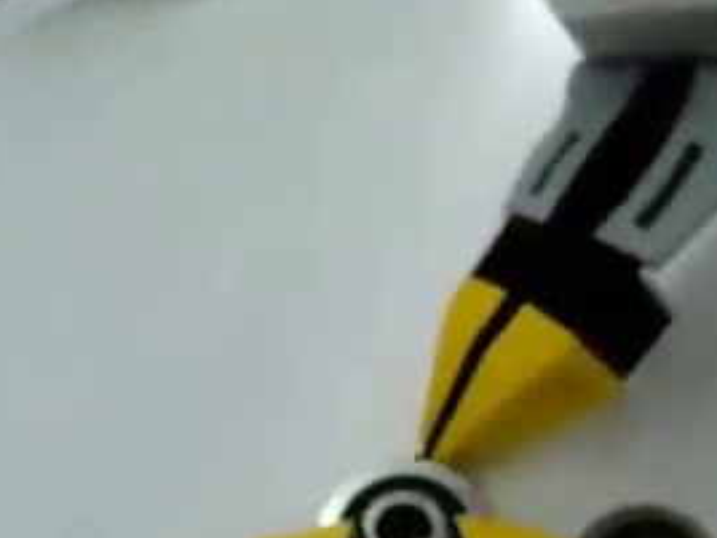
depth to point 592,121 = 0.15 metres
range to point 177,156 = 0.29 metres
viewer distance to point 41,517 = 0.15 metres
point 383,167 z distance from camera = 0.27 metres
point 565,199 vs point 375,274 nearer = point 565,199
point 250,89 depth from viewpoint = 0.35 metres
